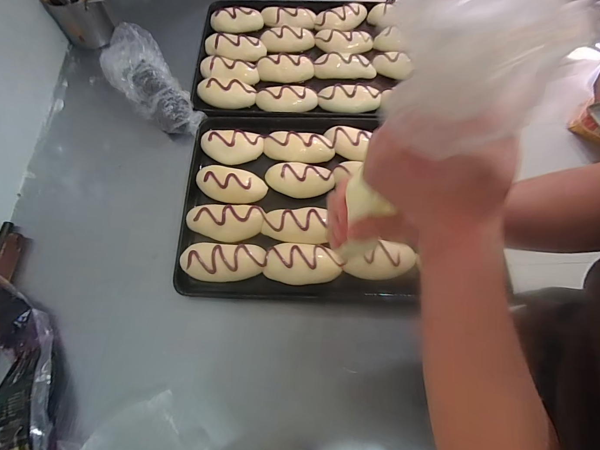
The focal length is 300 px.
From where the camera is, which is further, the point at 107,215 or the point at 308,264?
the point at 107,215

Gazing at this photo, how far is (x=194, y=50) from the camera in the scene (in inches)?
34.80

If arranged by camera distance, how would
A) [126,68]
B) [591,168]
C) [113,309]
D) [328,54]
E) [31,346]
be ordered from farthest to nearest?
[328,54]
[126,68]
[113,309]
[31,346]
[591,168]

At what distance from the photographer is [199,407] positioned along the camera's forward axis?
473mm

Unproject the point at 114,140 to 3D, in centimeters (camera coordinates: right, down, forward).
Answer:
(-44.0, -20.0, 68.9)

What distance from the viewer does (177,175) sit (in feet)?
2.202

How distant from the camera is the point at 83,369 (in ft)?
1.688

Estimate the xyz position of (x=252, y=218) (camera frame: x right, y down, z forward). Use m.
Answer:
(-0.094, -0.014, 0.575)

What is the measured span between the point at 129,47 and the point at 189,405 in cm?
74.6

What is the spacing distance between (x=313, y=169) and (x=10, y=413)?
628 mm

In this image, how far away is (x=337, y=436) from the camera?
1.580ft

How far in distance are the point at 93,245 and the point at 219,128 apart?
14.75 inches

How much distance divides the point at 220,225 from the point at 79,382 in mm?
361

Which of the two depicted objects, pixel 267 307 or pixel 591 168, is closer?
pixel 591 168

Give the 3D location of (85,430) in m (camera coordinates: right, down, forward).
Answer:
(-0.335, 0.320, 0.454)

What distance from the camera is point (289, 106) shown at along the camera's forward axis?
2.269 ft

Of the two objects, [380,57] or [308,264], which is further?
[380,57]

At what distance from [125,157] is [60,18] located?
391 millimetres

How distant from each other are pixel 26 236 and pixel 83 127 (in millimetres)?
278

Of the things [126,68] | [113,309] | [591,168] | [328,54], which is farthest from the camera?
[328,54]

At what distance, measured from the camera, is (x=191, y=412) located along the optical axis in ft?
1.524

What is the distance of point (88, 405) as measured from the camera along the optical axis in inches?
19.00

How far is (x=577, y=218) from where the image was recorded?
35.6 cm
